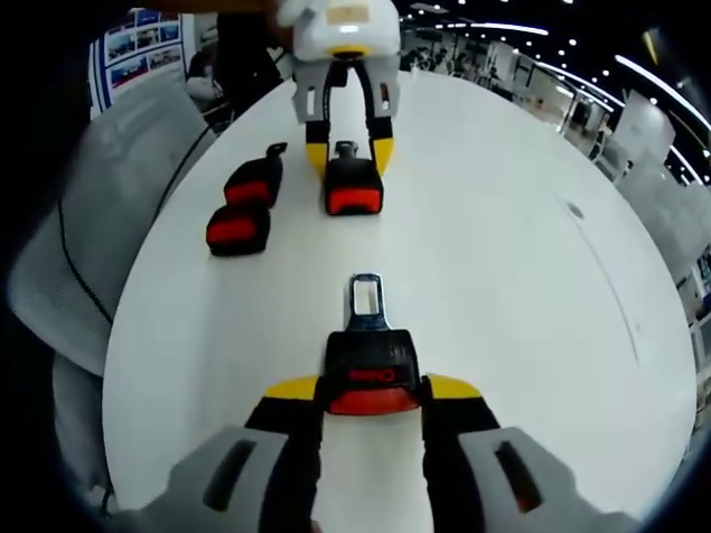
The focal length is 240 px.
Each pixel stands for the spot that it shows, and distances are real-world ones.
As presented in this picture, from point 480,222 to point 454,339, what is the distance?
0.435ft

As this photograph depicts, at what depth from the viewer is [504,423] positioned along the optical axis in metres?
0.11

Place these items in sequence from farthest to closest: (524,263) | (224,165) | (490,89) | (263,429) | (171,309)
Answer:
(490,89) > (224,165) > (524,263) > (171,309) > (263,429)

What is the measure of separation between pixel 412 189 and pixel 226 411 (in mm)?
256

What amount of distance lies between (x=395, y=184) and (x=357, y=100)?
1.236 feet

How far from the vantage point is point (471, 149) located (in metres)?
0.32

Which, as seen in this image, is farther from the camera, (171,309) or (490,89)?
(490,89)

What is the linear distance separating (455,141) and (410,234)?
0.845 feet

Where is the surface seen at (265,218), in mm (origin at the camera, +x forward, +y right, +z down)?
(184, -74, -40)

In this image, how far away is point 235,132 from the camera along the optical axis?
35.3cm

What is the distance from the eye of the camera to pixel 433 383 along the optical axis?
0.299 feet

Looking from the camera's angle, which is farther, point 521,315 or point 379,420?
point 521,315

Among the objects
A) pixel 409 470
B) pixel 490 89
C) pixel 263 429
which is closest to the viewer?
pixel 263 429

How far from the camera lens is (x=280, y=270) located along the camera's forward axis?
17.4cm

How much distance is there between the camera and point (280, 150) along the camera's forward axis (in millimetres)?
283

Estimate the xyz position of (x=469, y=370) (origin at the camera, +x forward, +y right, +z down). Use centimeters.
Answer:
(13.2, 7.4, 6.7)

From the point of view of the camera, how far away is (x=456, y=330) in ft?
0.49

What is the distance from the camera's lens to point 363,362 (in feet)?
0.36

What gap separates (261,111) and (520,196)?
537 millimetres

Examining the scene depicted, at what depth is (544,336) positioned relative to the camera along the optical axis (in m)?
0.14

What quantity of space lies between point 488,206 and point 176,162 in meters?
0.45

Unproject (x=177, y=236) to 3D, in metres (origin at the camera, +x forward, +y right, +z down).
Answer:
(0.196, -0.186, -0.033)
